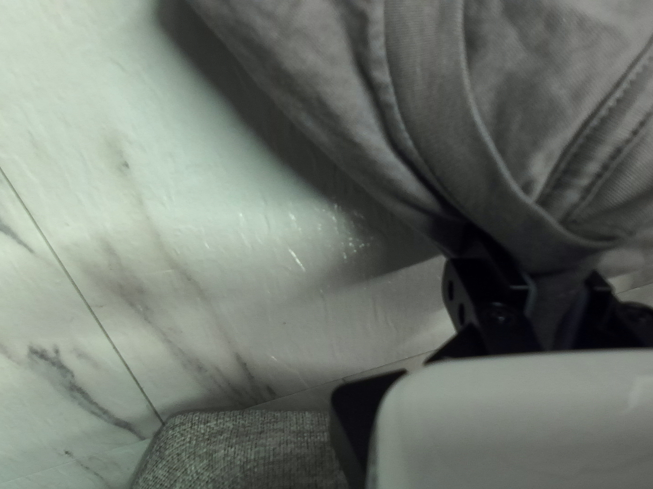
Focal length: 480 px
[request] What's the distance to the sweatshirt located at (527, 99) from the camera position? [cm] Digits only.
[reply] 11.6
[request] What's the distance to the spot at pixel (372, 361) from the camera position? [cm] Digits only.
[reply] 22.8
[request] What's the distance to the spot at pixel (153, 444) from the camera position? [cm] Digits only.
[reply] 21.9
[request] What's the distance to the spot at pixel (302, 280) from the camera position? [cm] Digits only.
[reply] 20.2
[request] What's the distance to the spot at pixel (207, 91) from the camera position? [cm] Digits only.
[reply] 16.2
[request] What's the distance to the spot at pixel (525, 341) from the camera position? [cm] Digits only.
[reply] 10.6
[request] What's the distance to the spot at pixel (227, 233) from the camera position? [cm] Digits only.
[reply] 18.7
[request] Report the point-to-point distance between the sweatshirt located at (527, 99) and the spot at pixel (207, 91). [cm] Digits only.
[reply] 10.2
